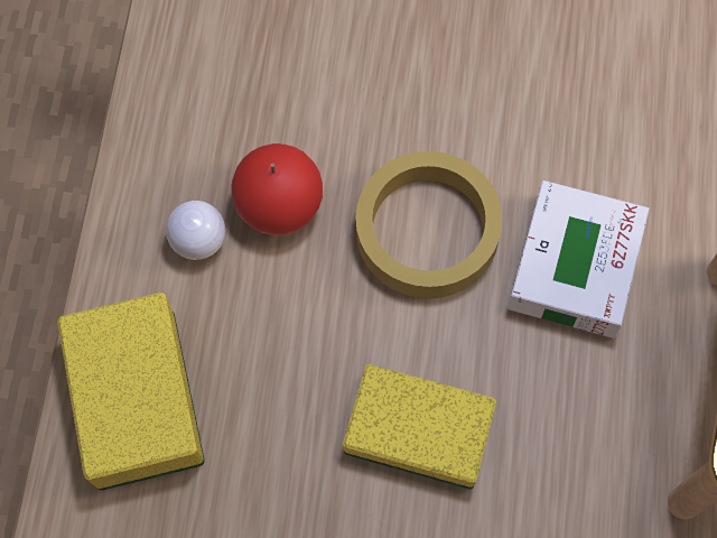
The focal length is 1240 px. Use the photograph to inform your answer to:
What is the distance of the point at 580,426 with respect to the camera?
804 millimetres

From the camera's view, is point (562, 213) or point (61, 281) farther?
point (61, 281)

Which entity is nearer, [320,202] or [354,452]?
[354,452]

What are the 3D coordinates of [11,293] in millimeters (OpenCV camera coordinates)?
(-487, 34, 1737)

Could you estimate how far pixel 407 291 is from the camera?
83.1cm

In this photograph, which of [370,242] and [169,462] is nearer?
[169,462]

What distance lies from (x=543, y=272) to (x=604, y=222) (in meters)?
0.055

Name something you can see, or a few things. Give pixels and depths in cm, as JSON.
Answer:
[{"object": "box", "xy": [578, 259], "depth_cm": 81.3}, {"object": "ball", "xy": [195, 230], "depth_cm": 81.5}, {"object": "sponge", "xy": [129, 392], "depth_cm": 77.5}]

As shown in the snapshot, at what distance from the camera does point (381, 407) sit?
784 mm

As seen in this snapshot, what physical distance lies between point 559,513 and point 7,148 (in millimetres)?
1260

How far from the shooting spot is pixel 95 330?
2.592 feet

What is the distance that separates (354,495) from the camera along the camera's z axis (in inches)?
31.12

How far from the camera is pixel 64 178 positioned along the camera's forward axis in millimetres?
1797

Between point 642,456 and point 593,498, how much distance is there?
43mm

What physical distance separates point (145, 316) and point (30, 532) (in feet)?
0.508

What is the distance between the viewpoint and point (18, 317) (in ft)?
5.658

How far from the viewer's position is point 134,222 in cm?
85.9

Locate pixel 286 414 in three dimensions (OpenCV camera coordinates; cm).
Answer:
(-4.7, 9.5, 81.0)
